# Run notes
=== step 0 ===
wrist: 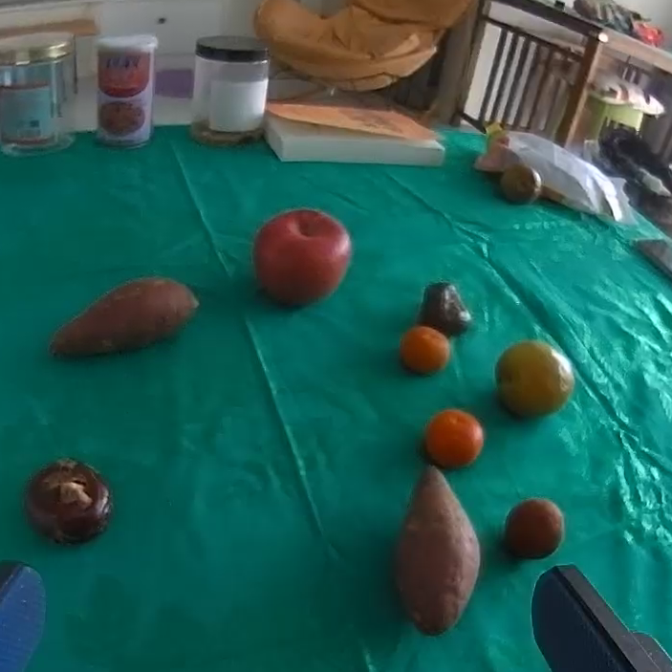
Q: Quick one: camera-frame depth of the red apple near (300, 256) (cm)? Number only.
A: 37.6
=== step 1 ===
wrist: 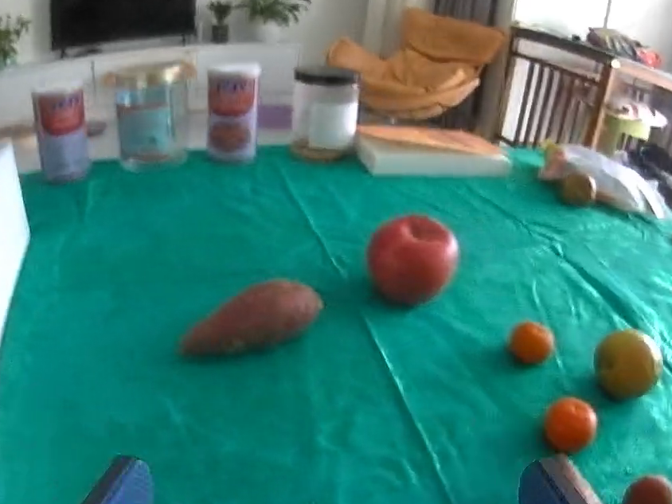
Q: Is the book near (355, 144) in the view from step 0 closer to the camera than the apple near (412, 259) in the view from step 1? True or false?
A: false
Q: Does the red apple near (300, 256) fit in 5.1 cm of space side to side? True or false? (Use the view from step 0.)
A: false
